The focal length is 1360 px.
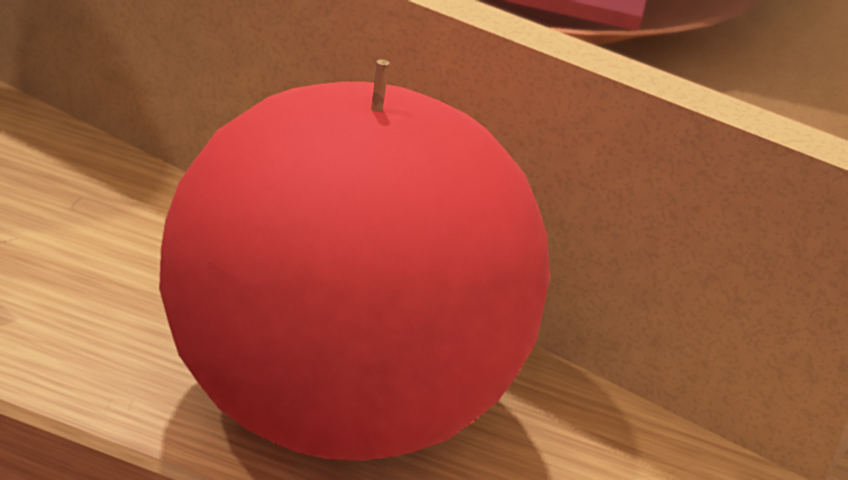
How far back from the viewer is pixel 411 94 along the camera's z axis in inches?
11.11

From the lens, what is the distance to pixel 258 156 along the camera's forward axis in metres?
0.261

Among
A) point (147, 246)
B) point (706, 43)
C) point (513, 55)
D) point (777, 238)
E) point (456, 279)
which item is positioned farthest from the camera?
point (706, 43)

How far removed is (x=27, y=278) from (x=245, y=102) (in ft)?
0.246

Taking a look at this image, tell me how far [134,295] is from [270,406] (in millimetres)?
86

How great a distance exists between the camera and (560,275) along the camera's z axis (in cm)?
32.9

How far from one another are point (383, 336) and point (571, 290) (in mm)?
89

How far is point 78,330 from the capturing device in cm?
32.0

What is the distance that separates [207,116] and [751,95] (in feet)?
0.687

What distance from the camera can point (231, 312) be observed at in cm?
25.6

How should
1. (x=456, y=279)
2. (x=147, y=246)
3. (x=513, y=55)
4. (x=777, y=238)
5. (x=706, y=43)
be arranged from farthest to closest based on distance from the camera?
(x=706, y=43), (x=147, y=246), (x=513, y=55), (x=777, y=238), (x=456, y=279)

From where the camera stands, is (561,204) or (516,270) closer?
(516,270)

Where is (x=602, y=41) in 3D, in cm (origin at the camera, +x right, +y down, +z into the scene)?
(6.4, -7.2, 49.1)

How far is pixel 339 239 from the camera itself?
25.0 centimetres

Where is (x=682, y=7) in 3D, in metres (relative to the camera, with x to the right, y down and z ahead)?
(0.100, -0.090, 0.526)

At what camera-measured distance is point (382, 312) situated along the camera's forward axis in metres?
0.250

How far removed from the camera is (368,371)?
25.3 centimetres

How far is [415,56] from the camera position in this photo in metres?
0.329

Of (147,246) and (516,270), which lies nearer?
(516,270)

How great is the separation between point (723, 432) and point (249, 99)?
0.151 meters

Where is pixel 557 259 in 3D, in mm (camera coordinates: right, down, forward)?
(32, 5, 327)

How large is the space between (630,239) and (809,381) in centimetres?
5.1
